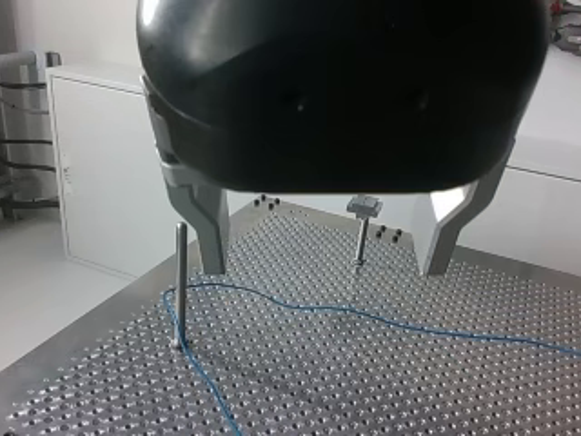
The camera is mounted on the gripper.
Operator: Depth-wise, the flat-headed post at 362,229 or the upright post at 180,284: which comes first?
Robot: the upright post
